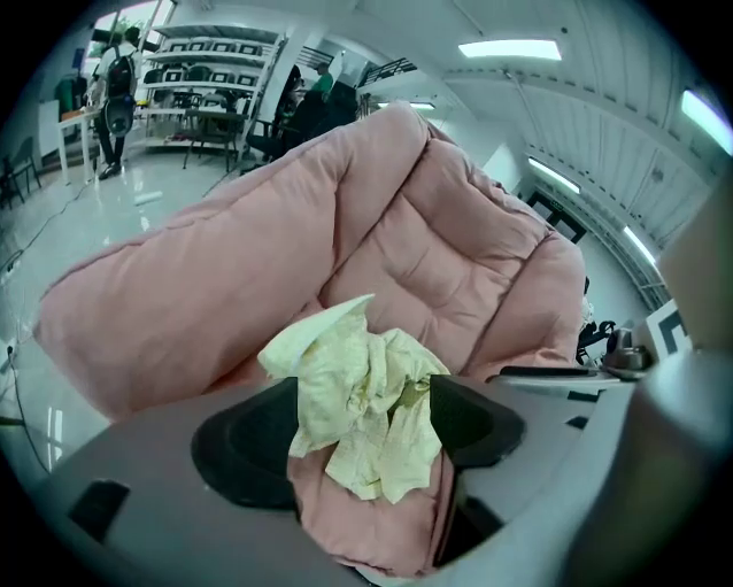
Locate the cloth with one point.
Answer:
[355,391]

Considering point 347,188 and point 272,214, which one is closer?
point 272,214

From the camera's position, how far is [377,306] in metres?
0.346

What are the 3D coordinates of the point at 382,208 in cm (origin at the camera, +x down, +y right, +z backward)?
(-17.2, 3.1, -32.9)

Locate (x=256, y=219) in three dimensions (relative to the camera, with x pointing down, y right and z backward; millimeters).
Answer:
(-83, -123, -168)

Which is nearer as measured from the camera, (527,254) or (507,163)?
(527,254)

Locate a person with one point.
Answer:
[115, 92]

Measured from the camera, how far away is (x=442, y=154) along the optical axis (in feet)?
0.973

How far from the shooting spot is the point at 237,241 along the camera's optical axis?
0.150 meters

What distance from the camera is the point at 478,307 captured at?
331mm

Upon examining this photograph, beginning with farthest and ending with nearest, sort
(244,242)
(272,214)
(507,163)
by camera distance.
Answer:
(507,163), (272,214), (244,242)

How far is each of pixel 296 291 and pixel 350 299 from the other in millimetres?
118

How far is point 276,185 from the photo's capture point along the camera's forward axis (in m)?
0.188

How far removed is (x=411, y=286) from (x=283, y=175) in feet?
1.007

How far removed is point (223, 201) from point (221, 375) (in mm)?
204

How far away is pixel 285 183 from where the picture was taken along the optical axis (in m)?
0.195

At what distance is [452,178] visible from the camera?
300mm

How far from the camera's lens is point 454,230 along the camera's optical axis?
337 mm

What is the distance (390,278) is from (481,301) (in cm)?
20.6

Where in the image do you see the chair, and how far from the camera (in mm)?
(436, 229), 352 mm
